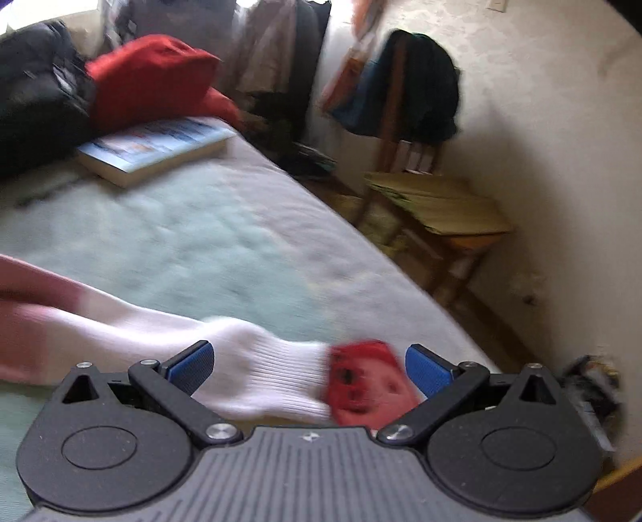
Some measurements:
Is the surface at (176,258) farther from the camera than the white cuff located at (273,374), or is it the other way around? The surface at (176,258)
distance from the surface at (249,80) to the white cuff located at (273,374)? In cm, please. Approximately 162.1 centimetres
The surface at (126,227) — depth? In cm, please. Approximately 28.6 centimetres
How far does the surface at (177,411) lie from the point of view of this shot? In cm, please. Approximately 6.2 centimetres
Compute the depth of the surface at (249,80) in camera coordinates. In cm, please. Approximately 133.5 centimetres
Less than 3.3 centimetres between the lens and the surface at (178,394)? No
